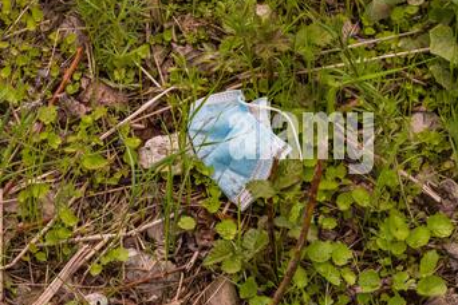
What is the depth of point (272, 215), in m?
2.053
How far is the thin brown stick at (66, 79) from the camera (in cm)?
242.4
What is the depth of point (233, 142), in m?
2.270
